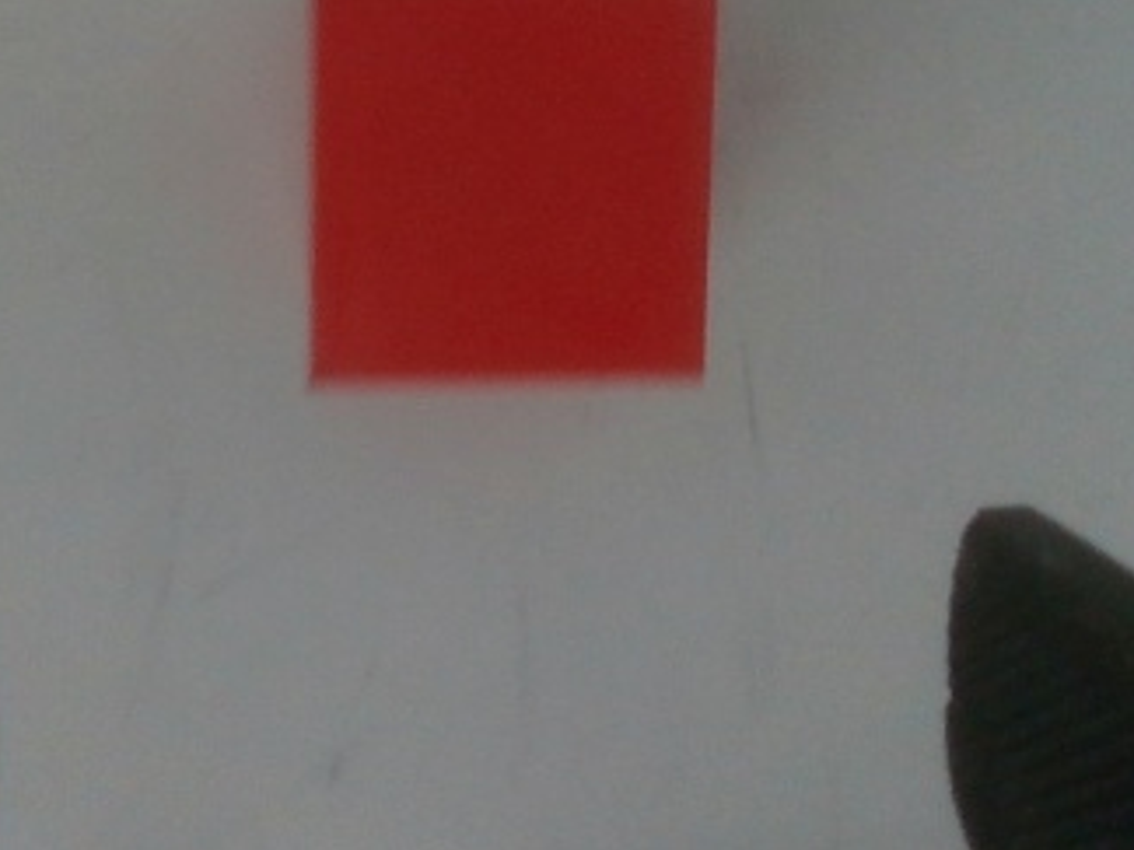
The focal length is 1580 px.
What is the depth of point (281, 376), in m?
0.24
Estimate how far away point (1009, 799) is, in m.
0.11
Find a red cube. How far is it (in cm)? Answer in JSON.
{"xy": [512, 89], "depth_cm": 19.0}
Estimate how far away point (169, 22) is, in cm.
23.1
